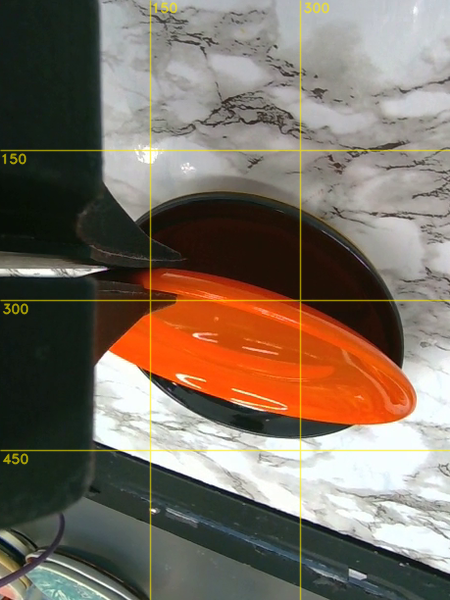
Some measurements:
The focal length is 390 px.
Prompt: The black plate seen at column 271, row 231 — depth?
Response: About 15.1 cm.

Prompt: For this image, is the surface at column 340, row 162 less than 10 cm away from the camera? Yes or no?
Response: No.

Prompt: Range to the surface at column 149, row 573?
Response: About 54.6 cm.

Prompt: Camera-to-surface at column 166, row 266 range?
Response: About 12.8 cm.

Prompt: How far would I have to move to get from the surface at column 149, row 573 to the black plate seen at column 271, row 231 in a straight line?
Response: About 59.0 cm.

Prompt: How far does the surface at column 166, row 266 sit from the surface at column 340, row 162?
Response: About 8.3 cm.

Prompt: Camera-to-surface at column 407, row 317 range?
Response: About 18.4 cm.

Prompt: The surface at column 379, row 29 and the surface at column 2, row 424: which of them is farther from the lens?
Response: The surface at column 379, row 29.

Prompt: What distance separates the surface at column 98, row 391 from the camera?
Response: About 31.1 cm.

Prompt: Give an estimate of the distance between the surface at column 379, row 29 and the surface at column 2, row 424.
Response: About 15.4 cm.

